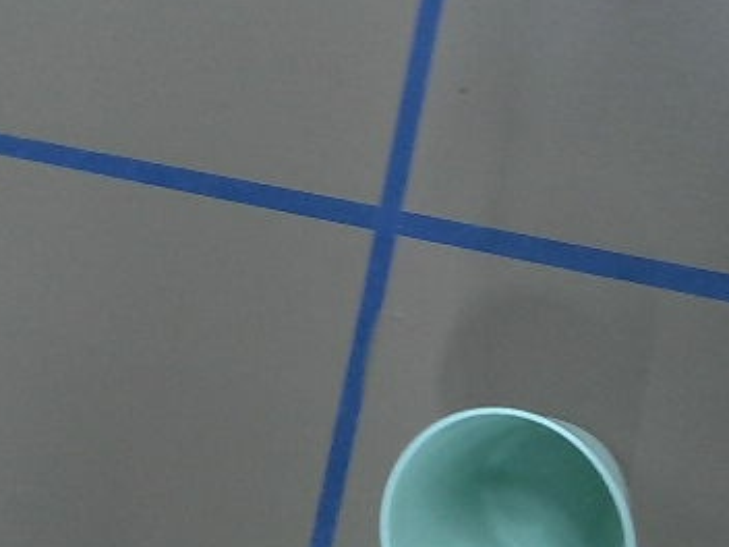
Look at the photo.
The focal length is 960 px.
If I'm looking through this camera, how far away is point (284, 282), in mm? 407
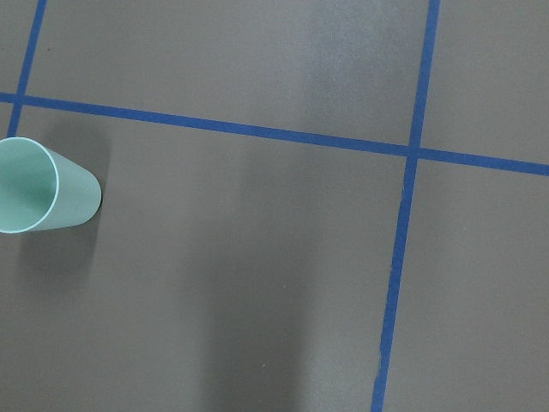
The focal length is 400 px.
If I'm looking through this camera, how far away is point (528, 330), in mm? 355
